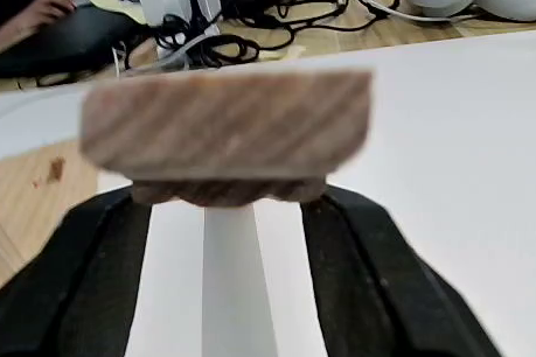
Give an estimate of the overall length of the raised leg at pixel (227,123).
About 2.0 inches
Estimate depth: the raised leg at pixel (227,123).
About 2.5 inches
